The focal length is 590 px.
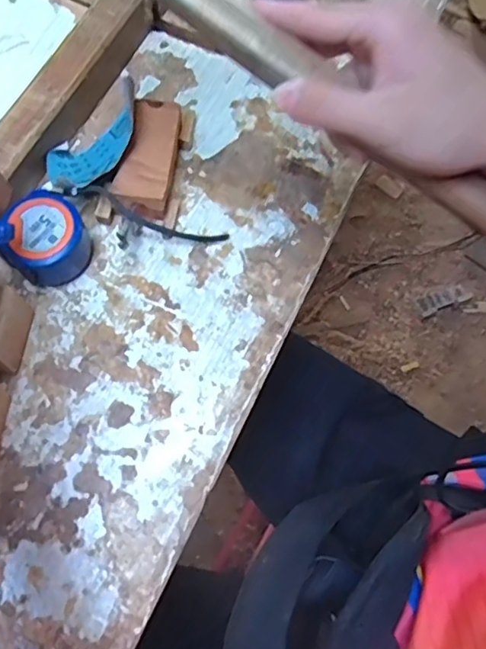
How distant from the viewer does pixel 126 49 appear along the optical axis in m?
0.685

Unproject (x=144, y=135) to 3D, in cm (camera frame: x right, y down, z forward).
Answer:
(-7.9, -15.0, 46.4)

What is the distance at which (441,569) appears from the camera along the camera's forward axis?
44.3cm

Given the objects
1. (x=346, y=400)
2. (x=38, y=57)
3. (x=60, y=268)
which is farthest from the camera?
(x=346, y=400)

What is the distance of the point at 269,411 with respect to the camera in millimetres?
683

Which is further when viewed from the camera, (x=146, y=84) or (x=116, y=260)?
(x=146, y=84)

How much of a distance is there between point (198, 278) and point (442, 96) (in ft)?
0.736

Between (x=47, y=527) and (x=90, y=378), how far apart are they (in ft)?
0.340

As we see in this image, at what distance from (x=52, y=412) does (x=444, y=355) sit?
3.285 feet

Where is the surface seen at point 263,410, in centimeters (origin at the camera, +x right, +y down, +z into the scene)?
(2.3, 9.9, 68.4)

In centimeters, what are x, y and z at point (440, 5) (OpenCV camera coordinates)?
(19.3, -31.2, 58.2)

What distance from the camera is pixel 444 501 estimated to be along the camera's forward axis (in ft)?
1.647

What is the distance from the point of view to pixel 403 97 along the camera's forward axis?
0.975ft

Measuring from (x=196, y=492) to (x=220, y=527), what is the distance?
29.10 inches

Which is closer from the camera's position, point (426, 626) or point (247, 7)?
point (247, 7)

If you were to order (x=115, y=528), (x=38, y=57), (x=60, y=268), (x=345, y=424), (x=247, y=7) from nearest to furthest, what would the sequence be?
(x=247, y=7) → (x=115, y=528) → (x=60, y=268) → (x=38, y=57) → (x=345, y=424)

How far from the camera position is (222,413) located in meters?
0.425

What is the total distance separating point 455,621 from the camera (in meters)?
0.414

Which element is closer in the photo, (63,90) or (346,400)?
(63,90)

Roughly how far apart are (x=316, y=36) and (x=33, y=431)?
1.020ft

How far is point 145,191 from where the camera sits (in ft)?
1.454

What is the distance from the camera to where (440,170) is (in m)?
0.318

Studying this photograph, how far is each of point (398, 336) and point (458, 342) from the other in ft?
0.400
